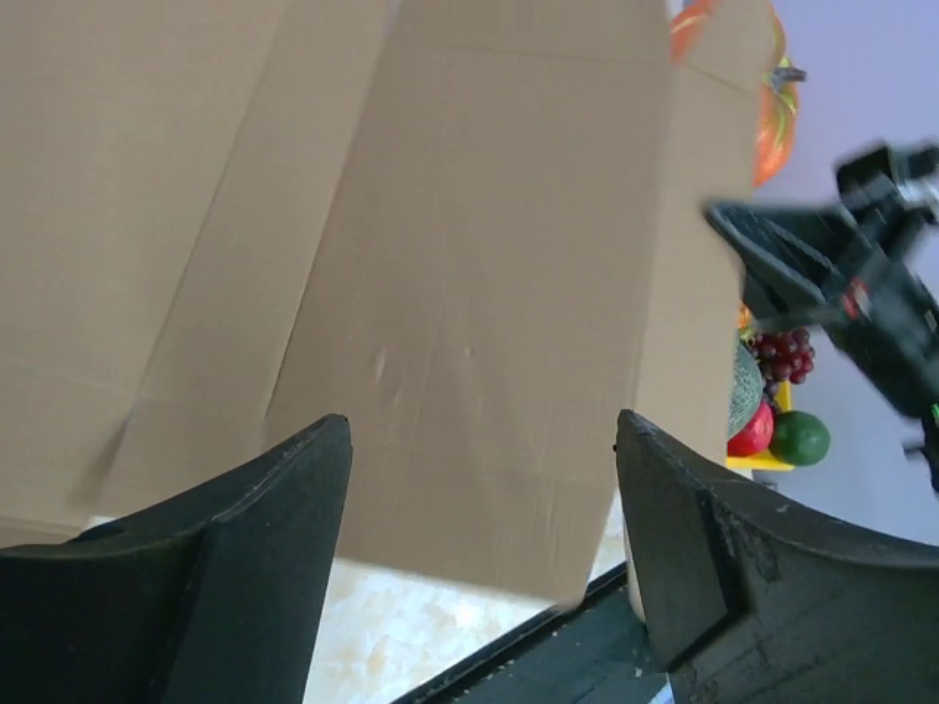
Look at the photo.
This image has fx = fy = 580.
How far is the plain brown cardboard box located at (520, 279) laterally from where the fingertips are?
Measured left/right from the fingertips, the plain brown cardboard box located at (520, 279) sits 2.1 cm to the right.
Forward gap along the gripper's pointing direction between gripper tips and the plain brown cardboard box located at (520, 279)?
Along the tool axis, the plain brown cardboard box located at (520, 279) sits beyond the tool tip by 15.2 cm.
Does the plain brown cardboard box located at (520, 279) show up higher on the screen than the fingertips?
Yes.
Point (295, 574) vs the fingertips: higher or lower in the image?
In the image, point (295, 574) appears lower than the fingertips.
